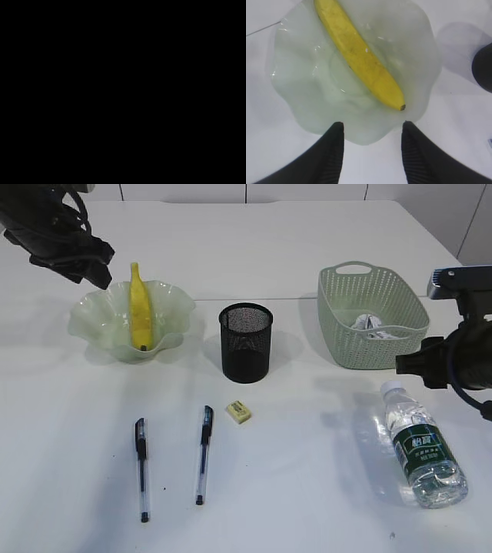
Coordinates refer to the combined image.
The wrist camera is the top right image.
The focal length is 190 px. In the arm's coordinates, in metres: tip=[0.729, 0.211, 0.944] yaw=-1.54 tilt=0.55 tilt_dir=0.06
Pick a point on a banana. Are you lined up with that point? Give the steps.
Banana: at (362, 61)
Going straight down, the gripper lands at: (373, 127)
Error right in the picture: about -0.016 m
Error up in the picture: about 0.090 m
Picture right, in the arm's axes = (cos(yaw), sin(yaw)) = (cos(-1.54), sin(-1.54)) = (0.031, -1.000)
Picture up, in the arm's axes = (-sin(yaw), cos(yaw)) = (1.000, 0.031)
Move = error right * picture right + error up * picture up = -0.016 * (0.031, -1.000) + 0.090 * (1.000, 0.031) = (0.090, 0.019) m
New position = tip + move = (0.729, 0.211) + (0.090, 0.019) = (0.819, 0.230) m
Length of the move = sqrt(0.090^2 + 0.019^2) = 0.092 m
Lined up (within 0.02 m)? 0.092 >= 0.02, so no
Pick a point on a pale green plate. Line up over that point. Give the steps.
Pale green plate: at (315, 96)
Going straight down, the gripper lands at: (373, 127)
Error right in the picture: about -0.084 m
Error up in the picture: about 0.044 m
Picture right, in the arm's axes = (cos(yaw), sin(yaw)) = (cos(-1.54), sin(-1.54)) = (0.031, -1.000)
Picture up, in the arm's axes = (-sin(yaw), cos(yaw)) = (1.000, 0.031)
Move = error right * picture right + error up * picture up = -0.084 * (0.031, -1.000) + 0.044 * (1.000, 0.031) = (0.041, 0.085) m
New position = tip + move = (0.729, 0.211) + (0.041, 0.085) = (0.770, 0.296) m
Length of the move = sqrt(0.041^2 + 0.085^2) = 0.094 m
Already lined up (within 0.02 m)? 0.094 >= 0.02, so no
